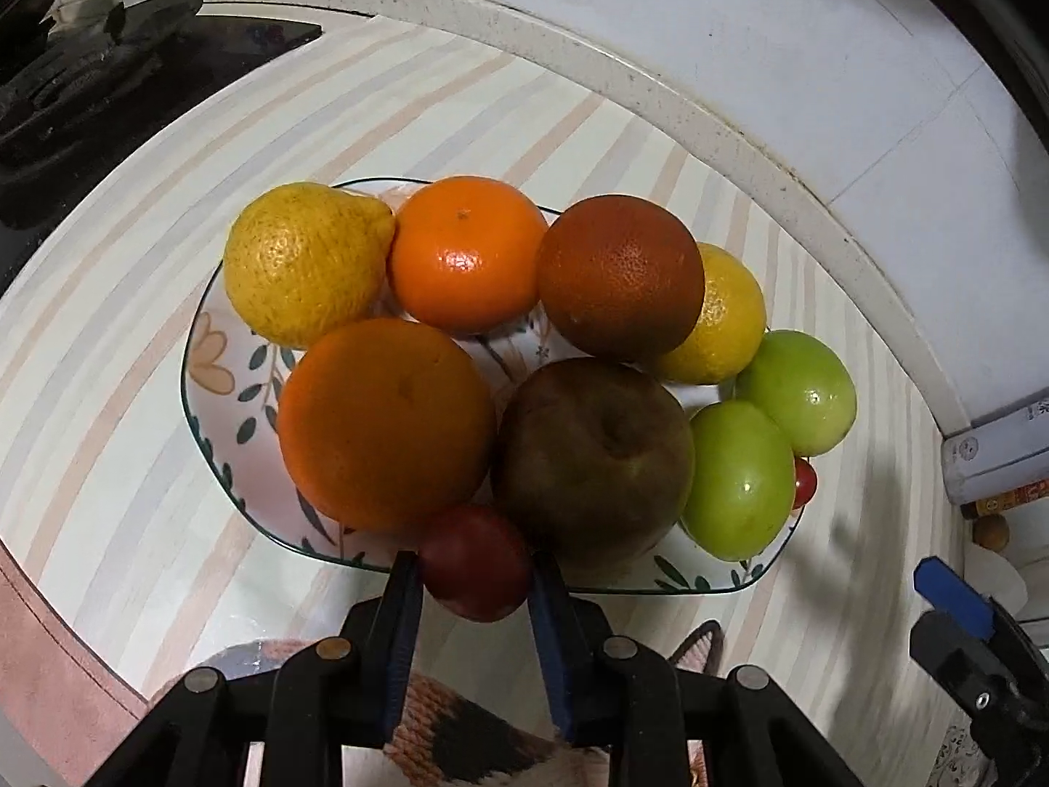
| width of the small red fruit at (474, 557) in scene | 2.8cm. |
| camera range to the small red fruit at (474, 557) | 10.8cm. |
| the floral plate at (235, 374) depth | 14.4cm. |
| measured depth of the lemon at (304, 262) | 11.2cm. |
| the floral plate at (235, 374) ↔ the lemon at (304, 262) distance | 5.6cm. |
